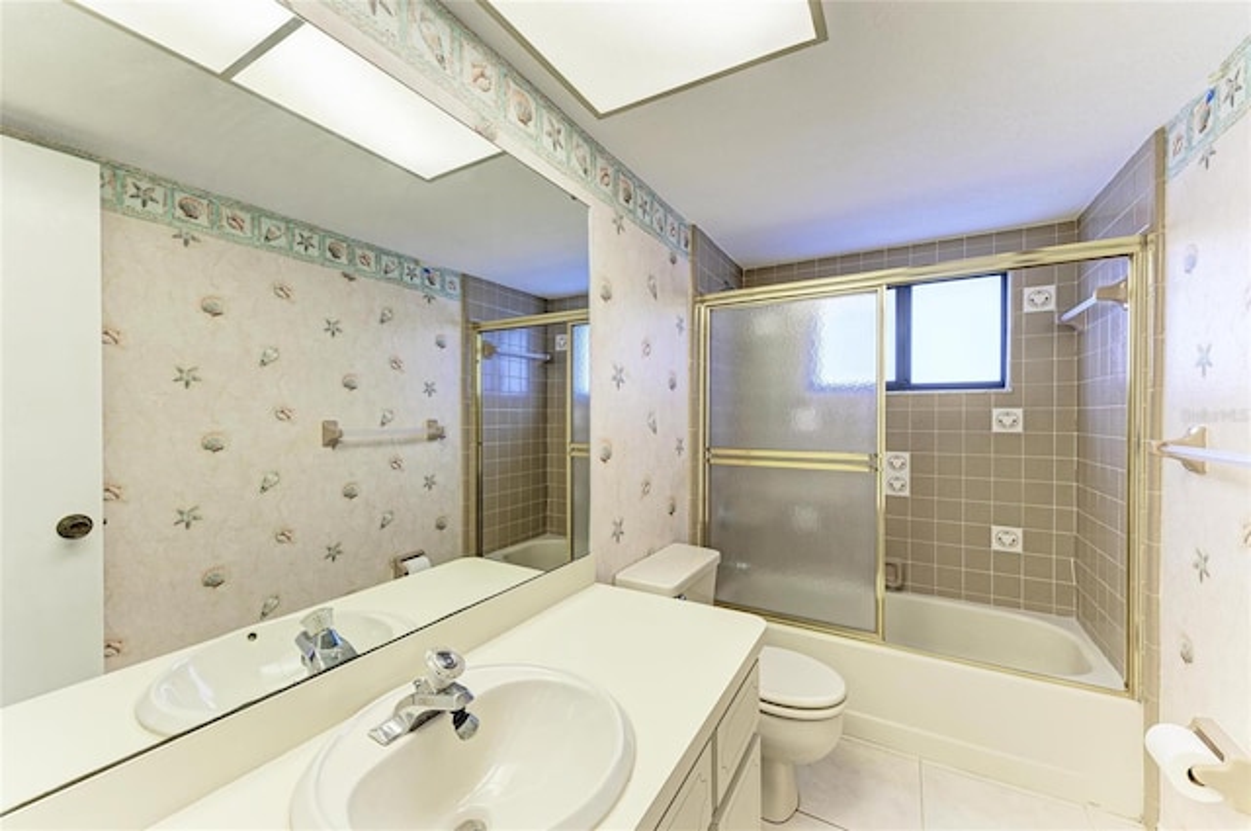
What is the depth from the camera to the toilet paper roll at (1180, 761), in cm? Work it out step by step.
Edge pixels: (1151, 726), (1221, 802)
True size parallel to the image plane ≈ 22.9 cm
Size in the image = sqrt((1221 - 1151)^2 + (802 - 726)^2) = 103 px
Focal length ≈ 470 px
Distance = focal length * true size / size in the image = 470 * 22.9 / 103 = 104.5 cm
